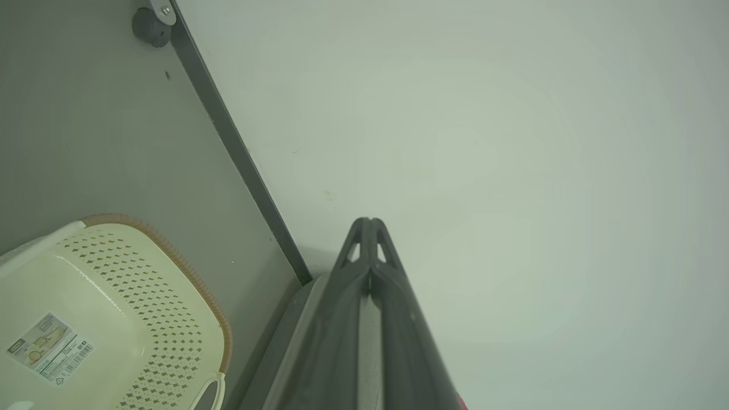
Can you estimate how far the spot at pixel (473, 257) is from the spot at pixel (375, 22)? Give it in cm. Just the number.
59
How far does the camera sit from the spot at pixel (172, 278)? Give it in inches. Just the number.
15
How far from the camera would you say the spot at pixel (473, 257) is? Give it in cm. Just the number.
74
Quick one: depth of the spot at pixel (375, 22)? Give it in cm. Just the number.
49
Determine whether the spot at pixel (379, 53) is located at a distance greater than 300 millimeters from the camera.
yes
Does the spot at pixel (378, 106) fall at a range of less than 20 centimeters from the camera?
no
